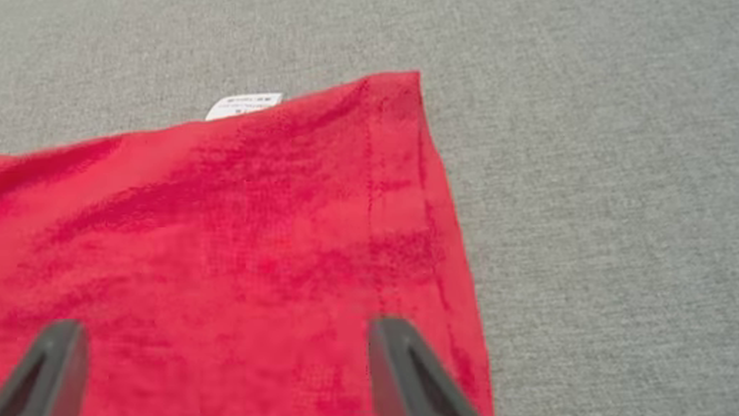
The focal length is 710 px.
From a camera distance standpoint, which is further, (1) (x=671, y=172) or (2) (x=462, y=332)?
(1) (x=671, y=172)

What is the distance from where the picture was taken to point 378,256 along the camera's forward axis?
0.225 m

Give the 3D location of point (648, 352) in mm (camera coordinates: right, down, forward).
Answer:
(74, 40, 211)

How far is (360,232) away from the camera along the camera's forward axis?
0.231 m

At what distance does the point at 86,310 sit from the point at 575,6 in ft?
0.764

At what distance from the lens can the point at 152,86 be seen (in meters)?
0.305

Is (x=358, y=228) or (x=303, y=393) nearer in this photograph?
(x=303, y=393)

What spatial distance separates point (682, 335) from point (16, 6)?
14.63 inches

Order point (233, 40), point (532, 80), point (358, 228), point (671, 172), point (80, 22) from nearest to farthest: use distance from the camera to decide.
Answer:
1. point (358, 228)
2. point (671, 172)
3. point (532, 80)
4. point (233, 40)
5. point (80, 22)

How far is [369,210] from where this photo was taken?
0.774 feet

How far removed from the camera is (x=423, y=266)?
8.75 inches

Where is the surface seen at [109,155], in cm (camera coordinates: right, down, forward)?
(-9.6, -2.1, 25.6)

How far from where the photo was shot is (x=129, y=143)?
256mm

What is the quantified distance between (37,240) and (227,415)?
0.092 meters

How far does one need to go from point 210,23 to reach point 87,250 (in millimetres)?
158

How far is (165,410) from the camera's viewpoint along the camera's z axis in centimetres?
19.3

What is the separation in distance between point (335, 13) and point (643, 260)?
17.5 centimetres

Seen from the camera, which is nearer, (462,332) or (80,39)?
(462,332)

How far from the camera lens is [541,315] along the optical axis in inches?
8.59

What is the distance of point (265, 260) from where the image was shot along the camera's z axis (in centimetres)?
22.5

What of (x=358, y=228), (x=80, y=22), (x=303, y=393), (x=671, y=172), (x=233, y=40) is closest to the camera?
(x=303, y=393)

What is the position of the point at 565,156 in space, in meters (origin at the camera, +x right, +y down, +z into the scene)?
(0.063, -0.016, 0.260)

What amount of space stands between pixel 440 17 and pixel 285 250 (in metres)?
0.146
